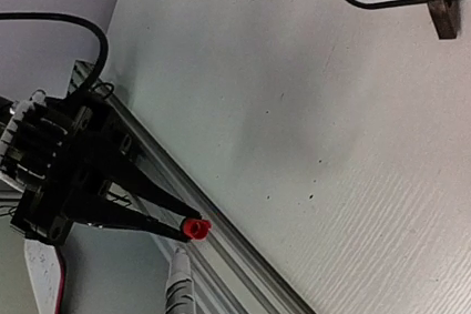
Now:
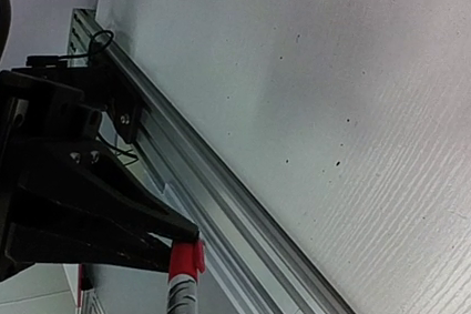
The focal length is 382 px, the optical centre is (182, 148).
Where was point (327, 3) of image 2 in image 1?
[306, 69]
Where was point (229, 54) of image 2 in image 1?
[222, 109]
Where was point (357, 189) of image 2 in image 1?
[326, 216]
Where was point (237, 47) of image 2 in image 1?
[229, 103]
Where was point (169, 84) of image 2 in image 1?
[163, 134]
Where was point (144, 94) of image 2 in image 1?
[140, 142]
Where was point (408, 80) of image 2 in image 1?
[367, 128]
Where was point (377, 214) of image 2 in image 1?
[343, 236]
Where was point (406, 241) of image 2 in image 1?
[367, 255]
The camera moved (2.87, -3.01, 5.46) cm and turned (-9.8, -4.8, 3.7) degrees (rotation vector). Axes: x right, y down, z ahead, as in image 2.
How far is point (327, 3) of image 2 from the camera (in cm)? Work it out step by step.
Match in image 1: (306, 69)
Lens distortion: too large to triangulate
Estimated depth ≈ 23.8 cm
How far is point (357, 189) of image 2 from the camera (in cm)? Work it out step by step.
Match in image 1: (326, 216)
Lens distortion: too large to triangulate
Estimated depth ≈ 23.6 cm
